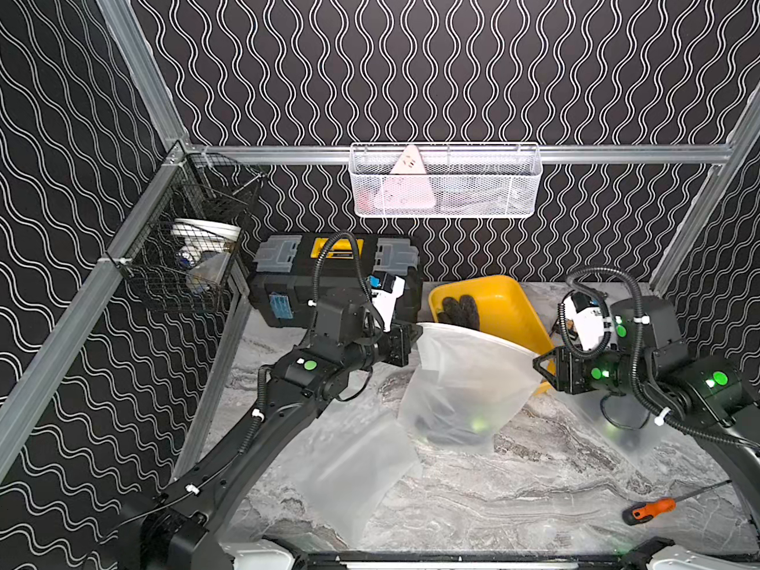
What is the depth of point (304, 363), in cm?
56.0
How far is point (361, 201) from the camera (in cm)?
91.0
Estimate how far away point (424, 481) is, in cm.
88.1
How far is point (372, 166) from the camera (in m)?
0.948
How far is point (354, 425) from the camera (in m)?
0.961
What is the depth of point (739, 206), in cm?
94.5
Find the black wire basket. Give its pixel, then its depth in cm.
(186, 245), 88.2 cm
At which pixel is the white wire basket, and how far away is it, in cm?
(393, 179), 91.7 cm
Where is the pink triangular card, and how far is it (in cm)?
(407, 186), 88.0 cm
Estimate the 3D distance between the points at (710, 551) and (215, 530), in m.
0.850
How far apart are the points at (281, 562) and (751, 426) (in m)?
0.618
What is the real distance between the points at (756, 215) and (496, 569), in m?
0.874
